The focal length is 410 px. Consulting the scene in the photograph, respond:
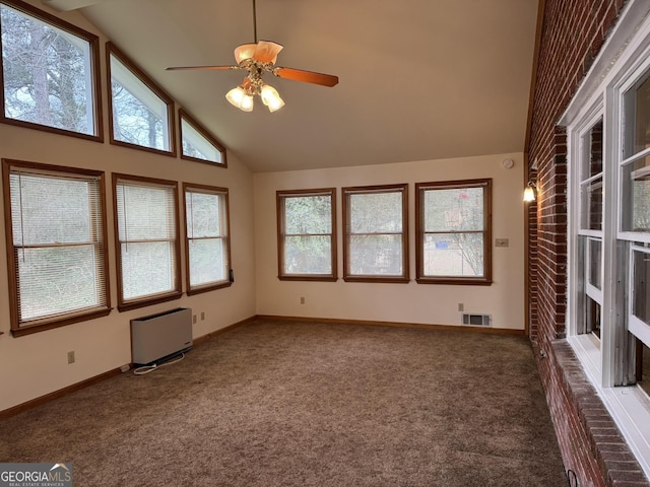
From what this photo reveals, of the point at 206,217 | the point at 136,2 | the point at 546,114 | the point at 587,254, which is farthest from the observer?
the point at 206,217

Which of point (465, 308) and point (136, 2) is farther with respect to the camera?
point (465, 308)

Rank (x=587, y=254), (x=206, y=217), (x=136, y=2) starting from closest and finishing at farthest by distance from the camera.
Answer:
1. (x=587, y=254)
2. (x=136, y=2)
3. (x=206, y=217)

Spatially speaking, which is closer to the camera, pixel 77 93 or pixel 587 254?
pixel 587 254

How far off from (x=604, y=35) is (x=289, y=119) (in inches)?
165

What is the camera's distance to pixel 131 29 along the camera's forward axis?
164 inches

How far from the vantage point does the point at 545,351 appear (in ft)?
10.6

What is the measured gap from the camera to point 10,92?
3.45 meters

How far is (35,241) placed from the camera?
3611 mm

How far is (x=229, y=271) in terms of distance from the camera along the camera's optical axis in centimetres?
620

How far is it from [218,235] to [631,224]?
525 cm

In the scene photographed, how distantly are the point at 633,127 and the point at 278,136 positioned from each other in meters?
4.66

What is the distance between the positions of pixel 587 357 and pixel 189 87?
4747mm

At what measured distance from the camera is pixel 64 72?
390 cm

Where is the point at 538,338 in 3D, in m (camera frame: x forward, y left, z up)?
(3.89, -2.03, -0.90)

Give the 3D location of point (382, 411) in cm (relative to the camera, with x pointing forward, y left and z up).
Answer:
(334, -47, -137)

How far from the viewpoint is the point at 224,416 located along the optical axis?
3311 millimetres

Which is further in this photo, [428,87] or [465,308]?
[465,308]

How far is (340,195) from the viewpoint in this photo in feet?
21.0

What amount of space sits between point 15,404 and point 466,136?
5515 mm

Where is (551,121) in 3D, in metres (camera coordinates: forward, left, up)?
(2.79, -1.55, 0.83)

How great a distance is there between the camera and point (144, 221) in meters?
4.77

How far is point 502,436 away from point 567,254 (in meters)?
1.36
